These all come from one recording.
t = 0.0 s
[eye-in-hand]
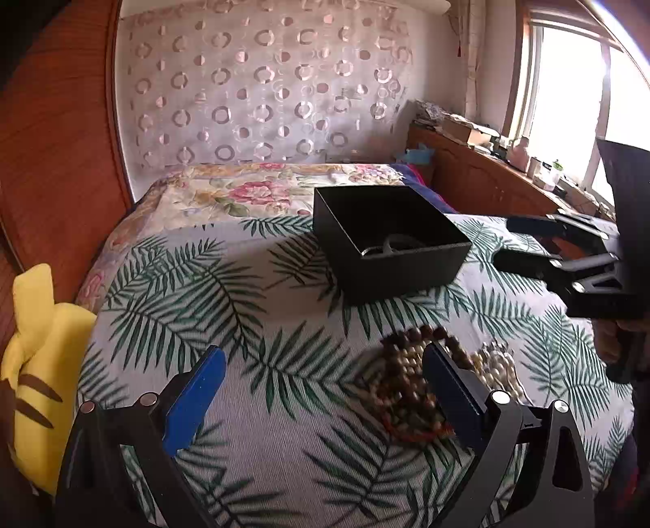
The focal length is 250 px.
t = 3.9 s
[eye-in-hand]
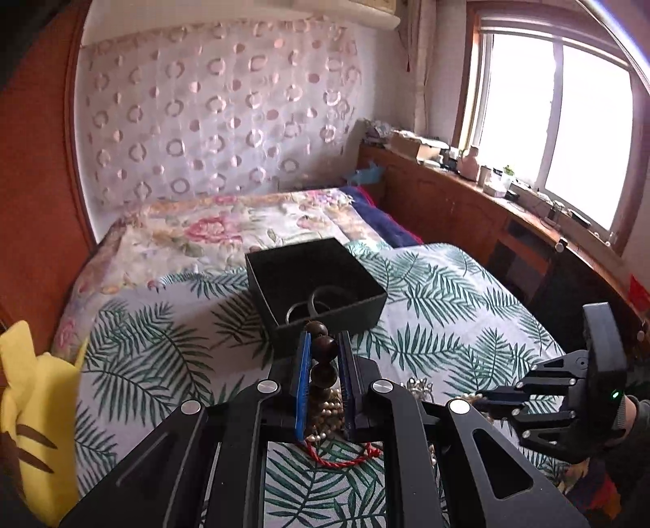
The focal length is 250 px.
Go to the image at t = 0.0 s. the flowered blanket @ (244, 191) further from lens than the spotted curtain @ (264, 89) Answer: no
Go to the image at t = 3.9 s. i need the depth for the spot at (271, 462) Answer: Depth: 16.5 centimetres.
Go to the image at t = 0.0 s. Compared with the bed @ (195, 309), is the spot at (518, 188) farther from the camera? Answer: yes
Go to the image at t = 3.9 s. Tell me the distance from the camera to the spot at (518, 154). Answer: 123.9 centimetres.
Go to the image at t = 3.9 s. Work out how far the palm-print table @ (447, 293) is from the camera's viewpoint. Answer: Roughly 36.7 centimetres.
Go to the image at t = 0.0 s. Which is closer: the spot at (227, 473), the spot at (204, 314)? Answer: Pretty sure it's the spot at (227, 473).
